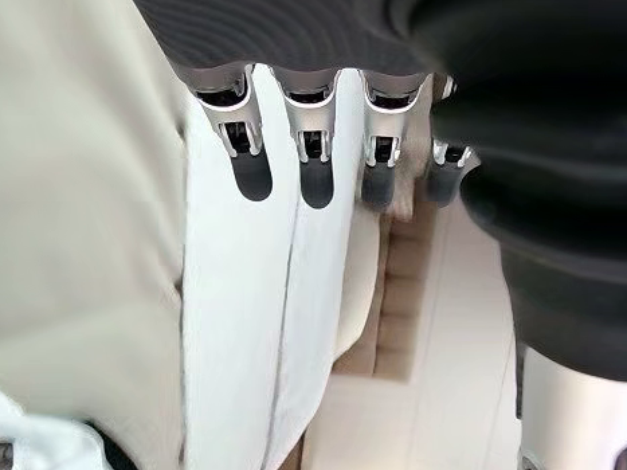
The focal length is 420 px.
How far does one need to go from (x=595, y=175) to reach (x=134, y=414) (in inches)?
17.94

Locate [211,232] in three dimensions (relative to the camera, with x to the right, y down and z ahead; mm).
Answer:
(-122, 0, 521)

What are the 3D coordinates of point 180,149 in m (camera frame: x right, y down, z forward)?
(-0.135, -0.085, 0.457)

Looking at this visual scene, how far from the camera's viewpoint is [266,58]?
95mm

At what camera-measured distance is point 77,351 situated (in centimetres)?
34.4

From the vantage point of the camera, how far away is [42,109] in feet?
1.00

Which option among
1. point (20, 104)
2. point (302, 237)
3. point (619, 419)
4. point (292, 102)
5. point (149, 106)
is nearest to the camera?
point (619, 419)

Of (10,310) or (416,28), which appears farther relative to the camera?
(10,310)

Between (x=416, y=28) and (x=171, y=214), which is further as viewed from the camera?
(x=171, y=214)

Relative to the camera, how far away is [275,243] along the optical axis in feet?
2.36

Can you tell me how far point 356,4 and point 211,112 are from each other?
7.1cm

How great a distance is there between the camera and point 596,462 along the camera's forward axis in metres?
0.07

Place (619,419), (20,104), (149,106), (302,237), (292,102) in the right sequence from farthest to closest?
(302,237), (149,106), (20,104), (292,102), (619,419)

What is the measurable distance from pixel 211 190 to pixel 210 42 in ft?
1.42

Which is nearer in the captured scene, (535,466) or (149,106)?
(535,466)

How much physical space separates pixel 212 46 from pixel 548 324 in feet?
0.28

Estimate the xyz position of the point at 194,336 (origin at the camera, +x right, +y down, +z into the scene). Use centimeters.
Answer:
(-14.2, 12.2, 50.2)

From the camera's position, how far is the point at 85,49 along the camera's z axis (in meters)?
0.34

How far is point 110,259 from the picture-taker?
0.38 metres

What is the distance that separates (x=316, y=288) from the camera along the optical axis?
959 millimetres

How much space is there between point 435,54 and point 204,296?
0.48 metres

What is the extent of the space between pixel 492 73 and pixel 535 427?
7.0 centimetres

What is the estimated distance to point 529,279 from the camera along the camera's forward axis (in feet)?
0.22
